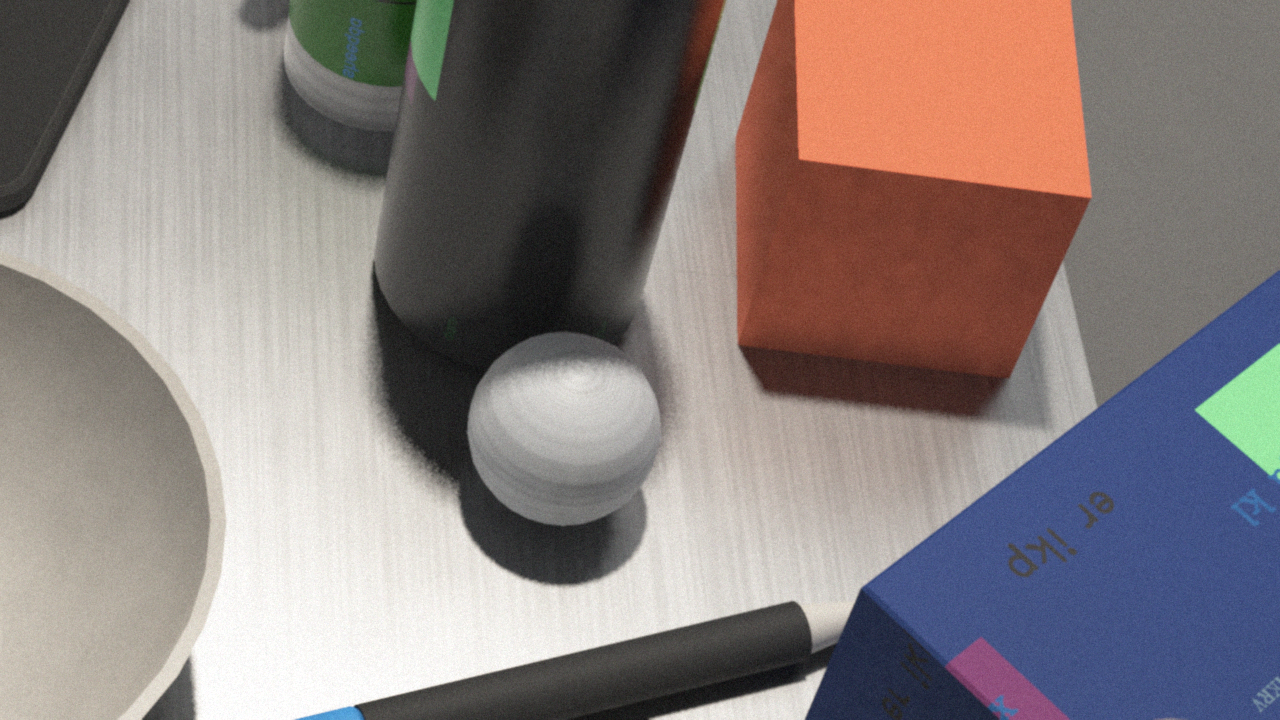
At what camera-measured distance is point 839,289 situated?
64.7 cm

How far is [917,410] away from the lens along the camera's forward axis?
0.660 meters

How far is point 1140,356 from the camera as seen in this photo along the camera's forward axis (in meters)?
0.685

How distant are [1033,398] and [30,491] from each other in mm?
224

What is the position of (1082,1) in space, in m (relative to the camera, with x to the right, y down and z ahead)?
(0.112, -0.091, 0.756)

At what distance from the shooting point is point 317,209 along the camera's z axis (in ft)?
2.181

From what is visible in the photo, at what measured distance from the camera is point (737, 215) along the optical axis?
68.4cm

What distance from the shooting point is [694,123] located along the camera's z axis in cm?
70.2

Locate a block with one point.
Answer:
[908,179]

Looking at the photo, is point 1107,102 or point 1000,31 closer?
point 1000,31

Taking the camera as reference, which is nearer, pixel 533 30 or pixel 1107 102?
pixel 533 30

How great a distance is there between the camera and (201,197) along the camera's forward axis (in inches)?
26.02

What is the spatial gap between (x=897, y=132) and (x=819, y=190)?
0.82 inches

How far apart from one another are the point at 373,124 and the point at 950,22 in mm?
134

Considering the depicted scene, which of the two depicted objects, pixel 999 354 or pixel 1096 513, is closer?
pixel 1096 513

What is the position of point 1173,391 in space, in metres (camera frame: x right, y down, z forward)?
(0.105, 0.006, 0.587)

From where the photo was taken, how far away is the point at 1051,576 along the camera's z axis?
0.554 meters

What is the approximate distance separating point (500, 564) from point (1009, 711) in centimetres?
12.7
